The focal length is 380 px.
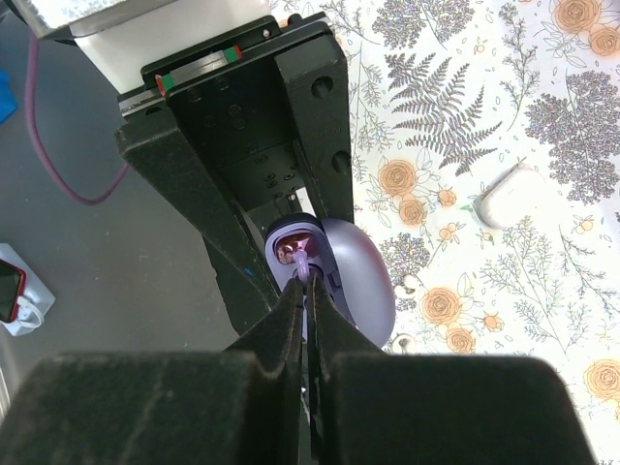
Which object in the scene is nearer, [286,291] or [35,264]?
[286,291]

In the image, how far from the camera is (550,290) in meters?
0.38

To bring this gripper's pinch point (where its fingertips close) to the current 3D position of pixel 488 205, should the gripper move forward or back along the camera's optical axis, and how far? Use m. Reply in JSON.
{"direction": "forward", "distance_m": 0.230}

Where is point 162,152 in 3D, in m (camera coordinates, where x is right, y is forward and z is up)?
(-0.049, 0.124, 0.028)

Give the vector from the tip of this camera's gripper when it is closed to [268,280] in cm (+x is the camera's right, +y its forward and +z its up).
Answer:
(-1.7, 1.7, 0.0)

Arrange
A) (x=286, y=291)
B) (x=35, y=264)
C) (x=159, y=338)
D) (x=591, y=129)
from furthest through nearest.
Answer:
(x=35, y=264)
(x=159, y=338)
(x=591, y=129)
(x=286, y=291)

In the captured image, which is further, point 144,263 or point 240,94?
point 144,263

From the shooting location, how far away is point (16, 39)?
55.3 centimetres

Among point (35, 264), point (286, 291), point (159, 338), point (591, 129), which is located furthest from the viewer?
point (35, 264)

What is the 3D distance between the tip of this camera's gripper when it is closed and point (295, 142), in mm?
60

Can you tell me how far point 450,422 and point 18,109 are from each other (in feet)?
2.33

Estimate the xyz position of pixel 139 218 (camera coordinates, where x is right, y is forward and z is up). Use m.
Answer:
(-0.227, 0.502, 0.024)

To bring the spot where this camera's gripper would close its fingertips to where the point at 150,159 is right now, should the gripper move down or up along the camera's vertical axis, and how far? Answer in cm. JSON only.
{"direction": "up", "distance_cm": 4.5}

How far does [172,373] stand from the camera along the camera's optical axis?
0.108 ft

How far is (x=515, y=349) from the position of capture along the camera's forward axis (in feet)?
1.29

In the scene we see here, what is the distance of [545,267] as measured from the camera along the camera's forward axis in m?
0.39

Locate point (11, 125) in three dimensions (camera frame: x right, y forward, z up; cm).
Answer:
(-44.1, 55.5, 16.4)

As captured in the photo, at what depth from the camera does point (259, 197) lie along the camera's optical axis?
202 millimetres

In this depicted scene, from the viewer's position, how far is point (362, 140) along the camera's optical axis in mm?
430

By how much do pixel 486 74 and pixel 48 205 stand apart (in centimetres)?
59.1

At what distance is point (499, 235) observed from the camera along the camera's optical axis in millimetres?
396

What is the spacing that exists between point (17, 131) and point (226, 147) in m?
0.57

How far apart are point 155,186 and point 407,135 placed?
341 millimetres

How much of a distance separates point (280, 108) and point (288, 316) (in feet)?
0.28

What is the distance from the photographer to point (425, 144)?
0.41 meters

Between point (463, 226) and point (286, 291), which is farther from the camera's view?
point (463, 226)

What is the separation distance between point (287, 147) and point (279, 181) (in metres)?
0.03
